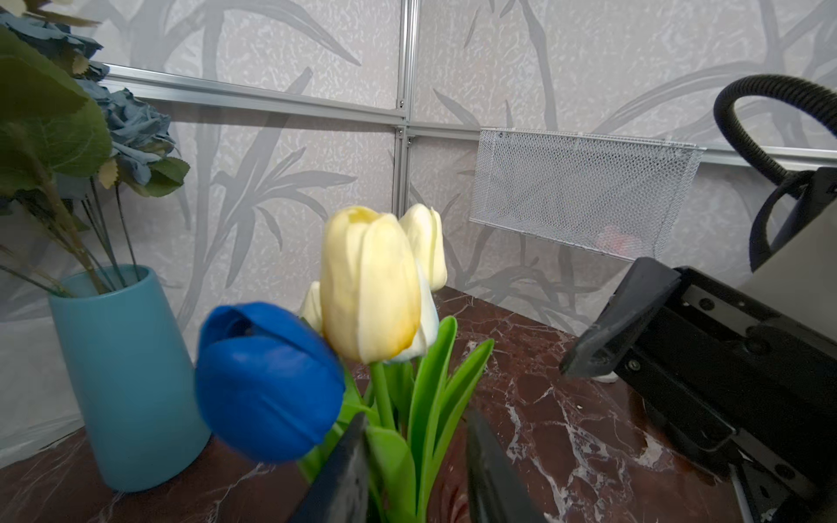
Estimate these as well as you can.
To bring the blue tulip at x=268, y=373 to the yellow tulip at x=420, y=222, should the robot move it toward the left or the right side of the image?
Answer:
Right.
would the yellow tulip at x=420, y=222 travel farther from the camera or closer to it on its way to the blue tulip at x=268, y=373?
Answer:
Closer.
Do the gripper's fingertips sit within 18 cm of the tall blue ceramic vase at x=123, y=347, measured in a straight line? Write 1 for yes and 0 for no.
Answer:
0
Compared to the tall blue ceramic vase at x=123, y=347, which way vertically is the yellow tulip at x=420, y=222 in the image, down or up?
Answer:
Up.
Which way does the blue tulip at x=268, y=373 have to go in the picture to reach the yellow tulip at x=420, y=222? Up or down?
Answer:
Up.
